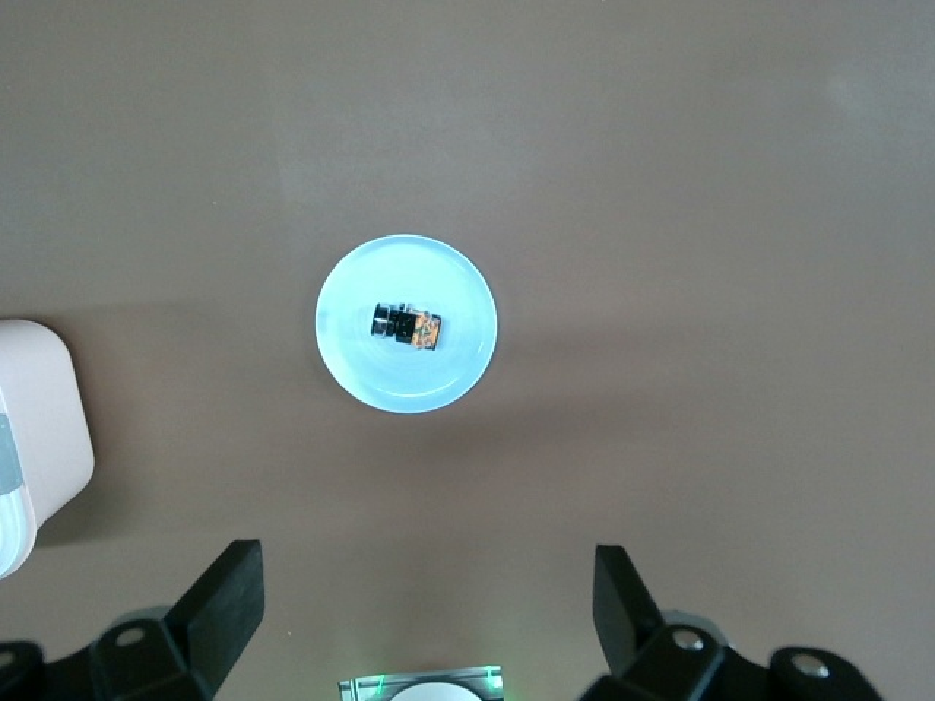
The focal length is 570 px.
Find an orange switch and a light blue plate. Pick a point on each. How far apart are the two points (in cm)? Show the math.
Orange switch: at (405, 326), depth ~ 56.8 cm
Light blue plate: at (408, 386), depth ~ 60.8 cm
Gap across the image ~ 6.2 cm
Depth gap = 60.8 - 56.8 = 4.0 cm
Total distance = sqrt(gap across the image**2 + depth gap**2) = sqrt(6.2**2 + 4.0**2) = 7.4 cm
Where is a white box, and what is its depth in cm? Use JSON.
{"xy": [37, 422], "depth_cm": 50.7}
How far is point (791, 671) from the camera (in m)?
0.10
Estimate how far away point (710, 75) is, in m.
0.56
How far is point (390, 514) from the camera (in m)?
0.64
